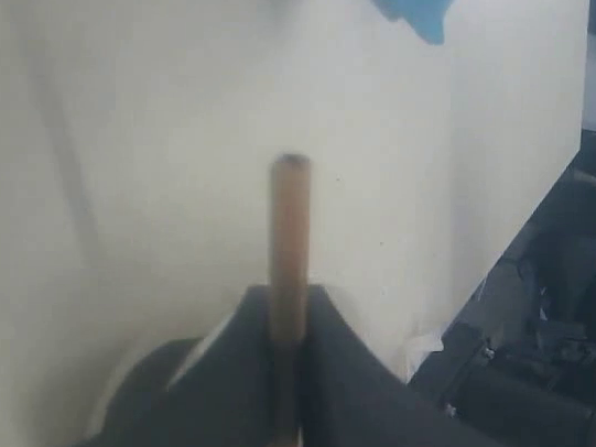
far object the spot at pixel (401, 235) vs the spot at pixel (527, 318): The spot at pixel (527, 318).
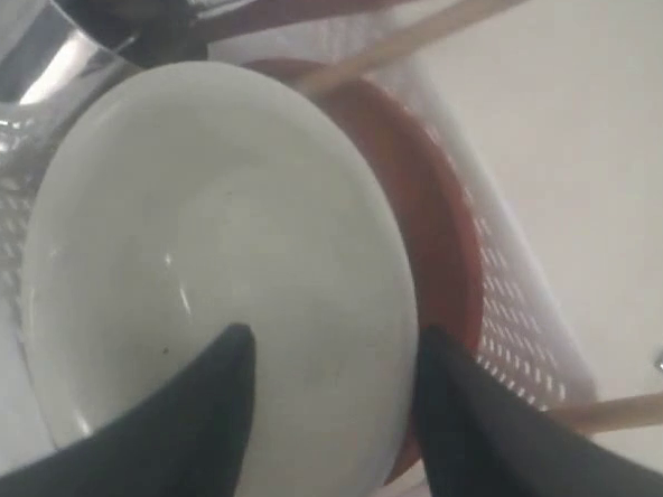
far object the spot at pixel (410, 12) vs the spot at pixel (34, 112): The spot at pixel (410, 12).
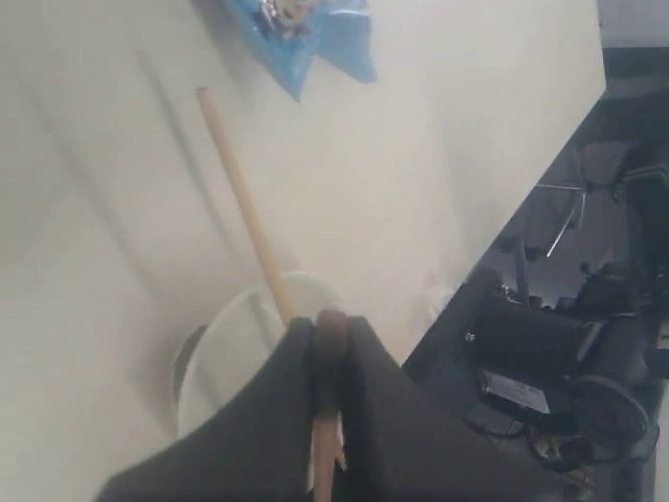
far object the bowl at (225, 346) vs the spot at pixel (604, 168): The spot at pixel (604, 168).
